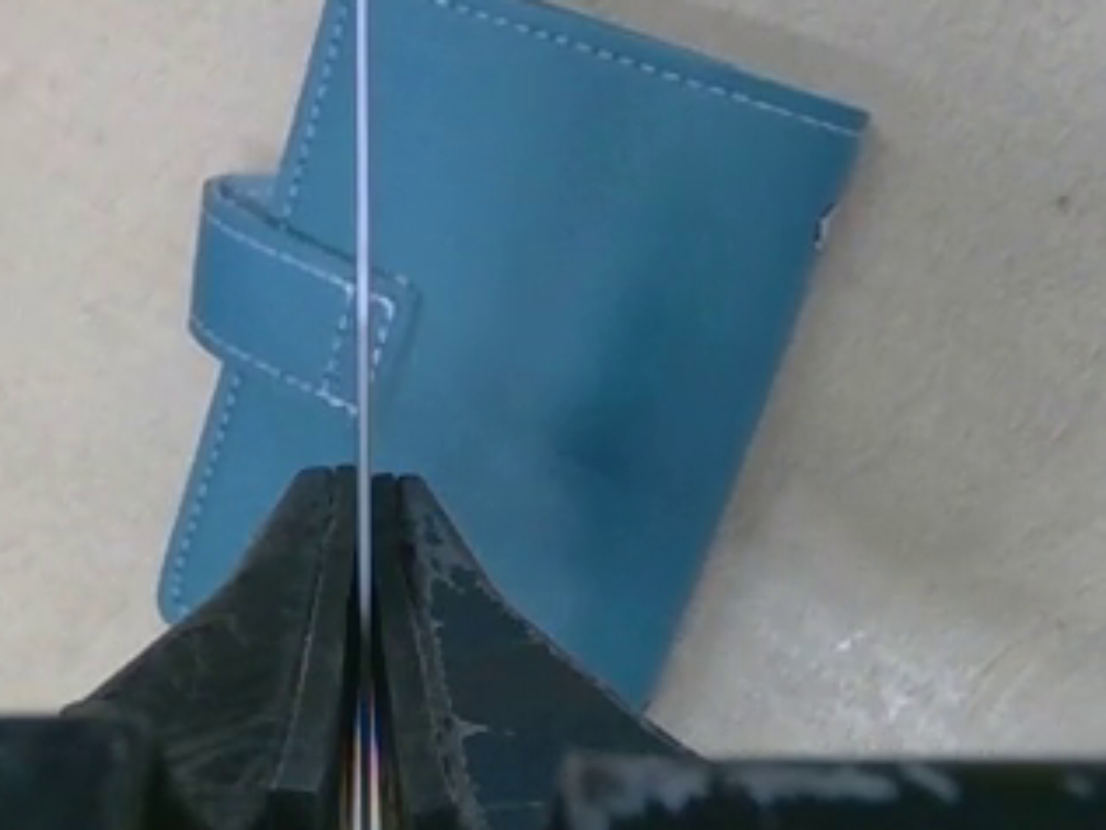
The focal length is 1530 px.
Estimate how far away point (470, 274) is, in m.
0.21
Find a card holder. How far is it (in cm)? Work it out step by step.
Location: (603, 176)
Edges: (197, 256), (747, 442)
Size in the image = sqrt((747 - 197)^2 + (442 - 256)^2) = 581 px
True size ≈ 8.3 cm
Depth = focal length * true size / size in the image = 1530 * 8.3 / 581 = 21.9 cm
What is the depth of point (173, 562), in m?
0.23
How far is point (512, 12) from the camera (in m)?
0.20
